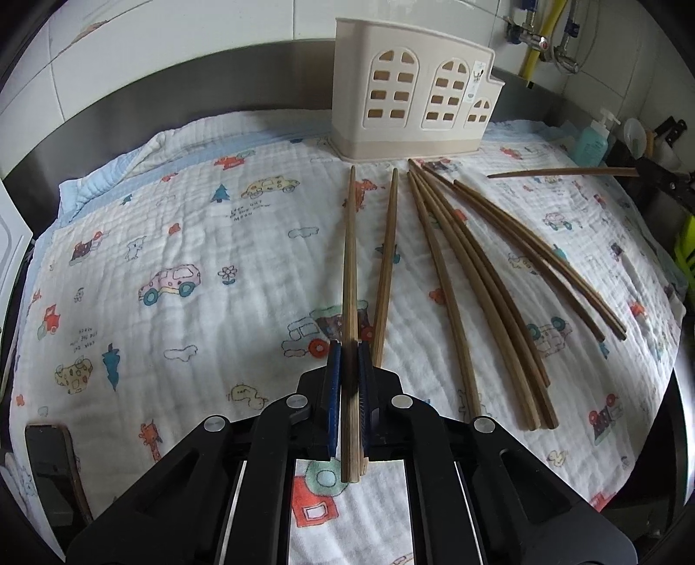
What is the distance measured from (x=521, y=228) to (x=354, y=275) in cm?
16.2

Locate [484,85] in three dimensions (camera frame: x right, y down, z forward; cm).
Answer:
(14.0, -20.5, 20.0)

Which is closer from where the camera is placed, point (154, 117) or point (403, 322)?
point (403, 322)

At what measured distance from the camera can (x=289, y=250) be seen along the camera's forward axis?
0.17 meters

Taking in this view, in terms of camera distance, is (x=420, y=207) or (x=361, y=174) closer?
(x=420, y=207)

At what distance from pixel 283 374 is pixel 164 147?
281 mm

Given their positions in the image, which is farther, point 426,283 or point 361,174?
point 361,174

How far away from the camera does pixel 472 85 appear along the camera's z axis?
196 millimetres

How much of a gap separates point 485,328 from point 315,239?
0.13m

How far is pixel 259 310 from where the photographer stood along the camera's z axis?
0.15m

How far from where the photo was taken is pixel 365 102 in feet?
0.64

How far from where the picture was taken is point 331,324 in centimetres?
14.8

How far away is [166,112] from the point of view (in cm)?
21.1

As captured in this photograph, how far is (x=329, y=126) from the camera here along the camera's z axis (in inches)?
11.04

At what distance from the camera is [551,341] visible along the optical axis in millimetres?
149

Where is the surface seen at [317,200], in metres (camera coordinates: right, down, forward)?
(-0.026, -0.064, 0.205)

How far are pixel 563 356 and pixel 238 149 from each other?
353 millimetres
